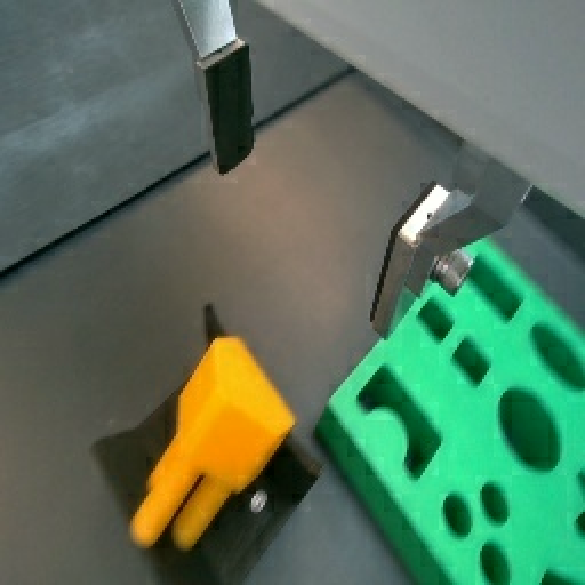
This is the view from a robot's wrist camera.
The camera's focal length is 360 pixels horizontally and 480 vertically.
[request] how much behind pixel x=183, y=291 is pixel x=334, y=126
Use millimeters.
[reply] Pixel x=334, y=126 is farther from the camera than pixel x=183, y=291 by 141 mm.
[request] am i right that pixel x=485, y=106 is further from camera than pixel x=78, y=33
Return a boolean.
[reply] false
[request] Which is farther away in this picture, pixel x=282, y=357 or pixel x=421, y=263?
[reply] For pixel x=282, y=357 versus pixel x=421, y=263, the deeper object is pixel x=282, y=357.
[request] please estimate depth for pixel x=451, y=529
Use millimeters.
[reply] Seen from the camera, pixel x=451, y=529 lies at a depth of 270 mm.
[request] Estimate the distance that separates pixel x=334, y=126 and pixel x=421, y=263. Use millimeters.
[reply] The actual distance between pixel x=334, y=126 and pixel x=421, y=263 is close to 416 mm.
